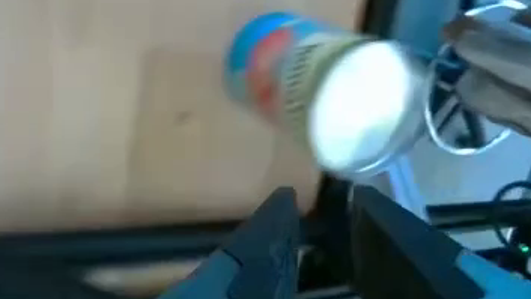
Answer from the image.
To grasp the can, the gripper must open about 0.056 m.
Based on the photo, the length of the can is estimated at 0.114 m.
